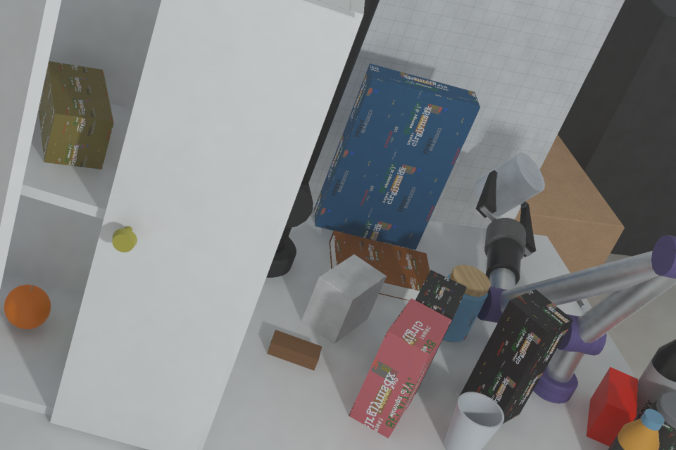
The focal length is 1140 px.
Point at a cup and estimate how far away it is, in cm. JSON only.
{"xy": [473, 422], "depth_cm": 159.0}
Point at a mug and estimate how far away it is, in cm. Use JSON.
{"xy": [514, 183], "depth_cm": 207.5}
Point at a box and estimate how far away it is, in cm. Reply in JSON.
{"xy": [74, 116], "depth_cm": 129.2}
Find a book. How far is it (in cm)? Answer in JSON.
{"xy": [386, 259], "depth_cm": 195.2}
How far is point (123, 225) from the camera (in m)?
1.275
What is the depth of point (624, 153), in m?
3.654
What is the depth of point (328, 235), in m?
2.002
